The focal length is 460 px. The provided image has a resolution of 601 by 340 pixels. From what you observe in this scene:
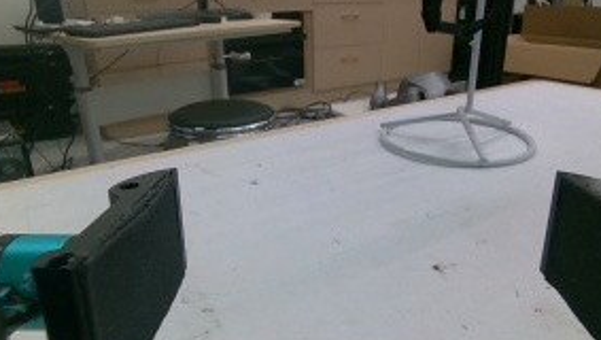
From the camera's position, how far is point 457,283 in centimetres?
22.1

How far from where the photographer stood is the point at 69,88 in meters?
2.441

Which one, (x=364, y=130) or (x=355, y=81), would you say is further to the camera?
(x=355, y=81)

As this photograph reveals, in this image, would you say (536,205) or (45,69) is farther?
(45,69)

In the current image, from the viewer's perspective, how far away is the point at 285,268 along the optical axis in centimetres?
23.7

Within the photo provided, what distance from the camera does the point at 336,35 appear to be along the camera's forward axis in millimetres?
3039

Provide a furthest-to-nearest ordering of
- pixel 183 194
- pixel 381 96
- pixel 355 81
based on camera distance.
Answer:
pixel 355 81, pixel 381 96, pixel 183 194

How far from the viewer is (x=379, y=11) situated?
3.173 meters

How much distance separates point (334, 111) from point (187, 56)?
93.0 cm

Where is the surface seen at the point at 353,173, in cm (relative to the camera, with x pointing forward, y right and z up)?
(35.4, 4.1, -0.2)

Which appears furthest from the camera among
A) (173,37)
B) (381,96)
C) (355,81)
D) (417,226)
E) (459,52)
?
(459,52)

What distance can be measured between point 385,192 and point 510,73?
2.083 m

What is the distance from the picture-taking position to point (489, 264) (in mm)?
235

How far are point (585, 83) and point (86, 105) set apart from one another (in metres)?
1.963

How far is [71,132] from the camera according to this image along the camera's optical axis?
98.43 inches

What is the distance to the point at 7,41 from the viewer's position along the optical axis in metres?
2.619

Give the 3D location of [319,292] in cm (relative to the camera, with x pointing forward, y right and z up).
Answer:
(21.8, 0.9, -5.8)

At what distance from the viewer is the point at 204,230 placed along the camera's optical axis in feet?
0.909

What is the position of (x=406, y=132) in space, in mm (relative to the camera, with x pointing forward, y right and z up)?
(446, 104, 36)

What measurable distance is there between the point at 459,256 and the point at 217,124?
1097 mm

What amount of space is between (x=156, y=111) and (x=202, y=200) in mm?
1695

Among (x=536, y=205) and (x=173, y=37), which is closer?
(x=536, y=205)

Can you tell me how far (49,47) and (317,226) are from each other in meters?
2.523
